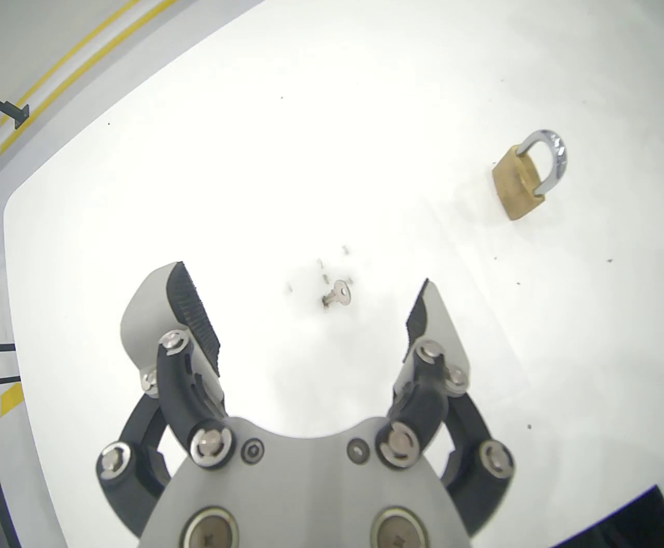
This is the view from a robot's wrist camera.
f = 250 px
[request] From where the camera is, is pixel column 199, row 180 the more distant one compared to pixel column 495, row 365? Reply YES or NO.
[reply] YES
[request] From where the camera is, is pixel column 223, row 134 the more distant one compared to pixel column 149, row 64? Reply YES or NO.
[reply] NO
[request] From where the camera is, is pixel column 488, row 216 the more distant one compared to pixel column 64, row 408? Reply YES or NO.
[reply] NO
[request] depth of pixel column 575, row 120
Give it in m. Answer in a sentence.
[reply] The range from the camera to pixel column 575, row 120 is 0.198 m.
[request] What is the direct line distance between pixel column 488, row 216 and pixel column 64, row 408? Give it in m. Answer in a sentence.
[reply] The direct distance between pixel column 488, row 216 and pixel column 64, row 408 works out to 0.459 m.
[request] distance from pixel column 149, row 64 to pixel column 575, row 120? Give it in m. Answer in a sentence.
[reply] Pixel column 149, row 64 and pixel column 575, row 120 sit about 1.714 m from each other.
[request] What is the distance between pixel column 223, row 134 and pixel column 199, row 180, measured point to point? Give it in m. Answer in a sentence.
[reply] The distance from pixel column 223, row 134 to pixel column 199, row 180 is 0.057 m.
